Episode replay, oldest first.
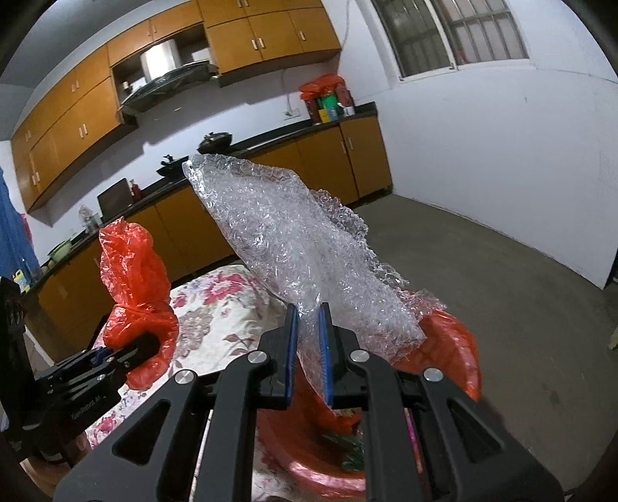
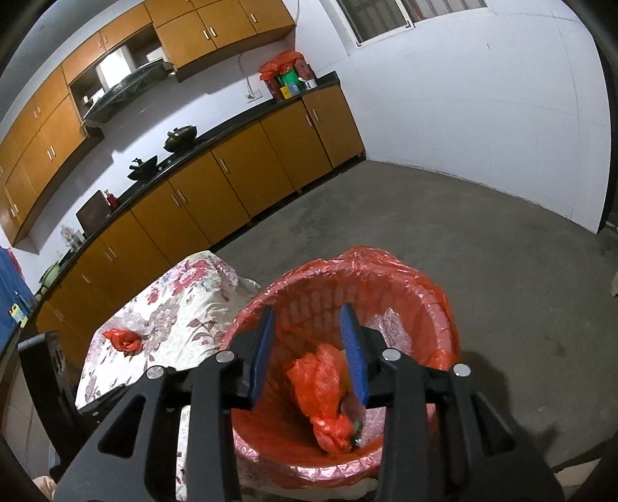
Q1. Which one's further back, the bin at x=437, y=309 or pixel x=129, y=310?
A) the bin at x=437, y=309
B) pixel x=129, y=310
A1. B)

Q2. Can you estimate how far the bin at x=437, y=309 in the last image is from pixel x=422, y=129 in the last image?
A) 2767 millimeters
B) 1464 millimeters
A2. B)

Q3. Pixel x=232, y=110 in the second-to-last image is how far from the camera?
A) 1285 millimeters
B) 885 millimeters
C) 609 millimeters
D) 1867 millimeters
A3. D)

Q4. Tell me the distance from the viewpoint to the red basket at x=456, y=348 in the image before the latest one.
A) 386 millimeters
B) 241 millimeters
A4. B)

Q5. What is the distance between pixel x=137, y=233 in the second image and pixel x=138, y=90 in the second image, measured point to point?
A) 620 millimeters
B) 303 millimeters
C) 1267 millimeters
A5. C)

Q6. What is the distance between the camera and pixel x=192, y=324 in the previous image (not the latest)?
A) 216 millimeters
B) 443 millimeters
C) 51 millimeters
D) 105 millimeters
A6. B)

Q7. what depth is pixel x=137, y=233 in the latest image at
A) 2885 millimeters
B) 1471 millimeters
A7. B)

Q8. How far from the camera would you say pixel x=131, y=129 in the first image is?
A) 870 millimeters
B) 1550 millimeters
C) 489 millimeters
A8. B)

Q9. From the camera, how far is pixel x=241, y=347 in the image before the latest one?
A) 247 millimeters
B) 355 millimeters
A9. B)

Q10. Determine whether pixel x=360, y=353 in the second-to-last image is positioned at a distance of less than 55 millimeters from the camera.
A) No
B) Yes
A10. A)

